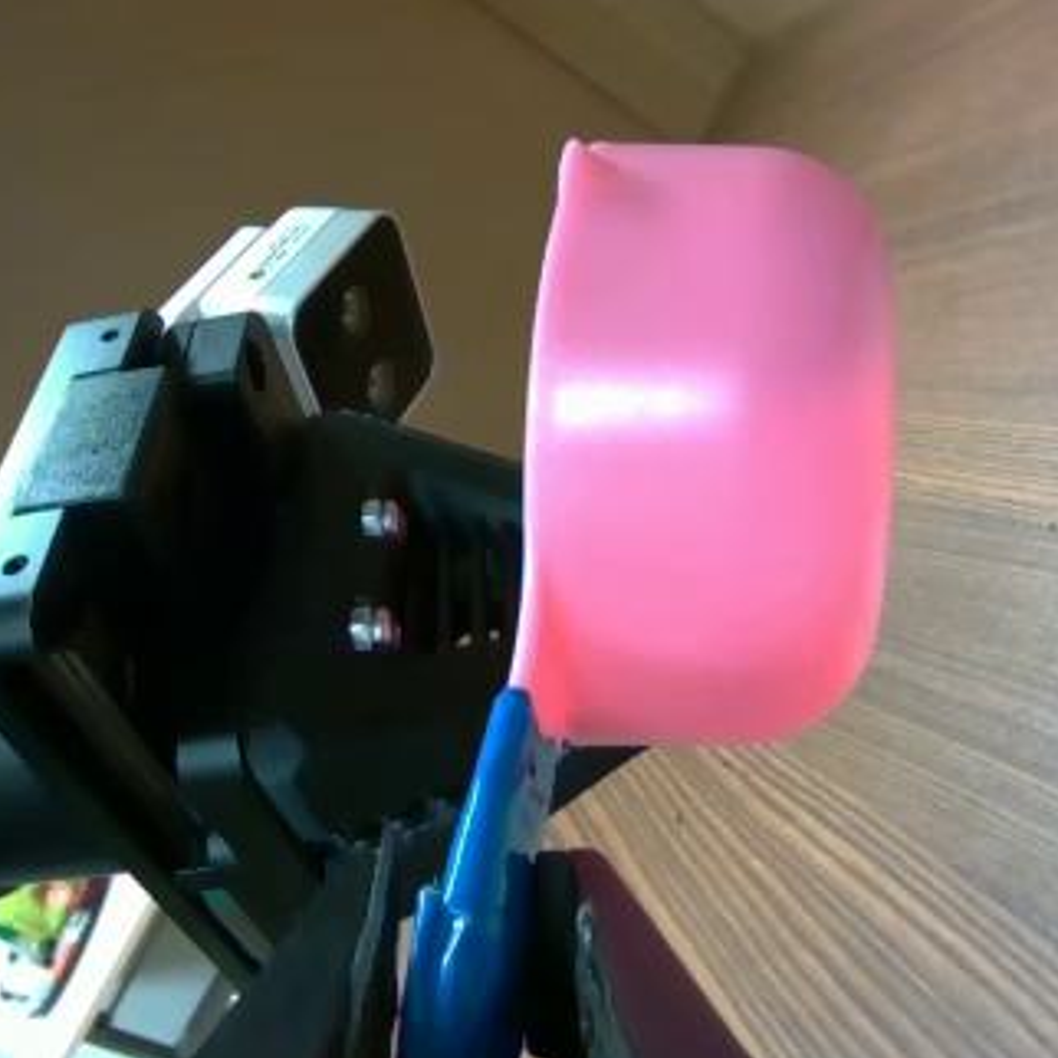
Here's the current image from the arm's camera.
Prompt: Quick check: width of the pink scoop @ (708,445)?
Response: 3.7 cm.

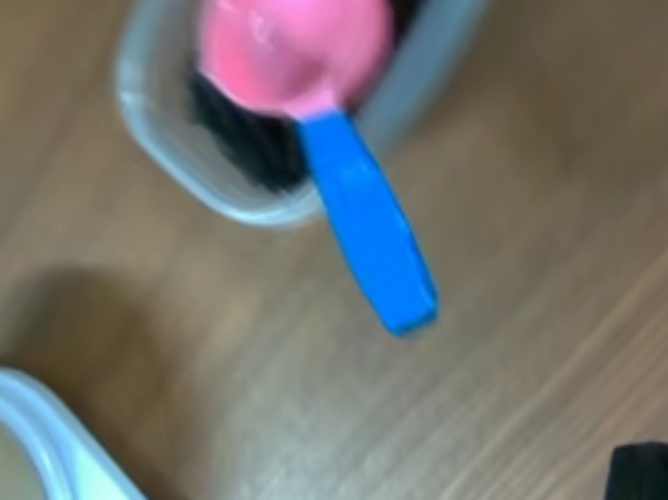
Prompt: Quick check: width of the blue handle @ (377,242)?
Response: 2.3 cm.

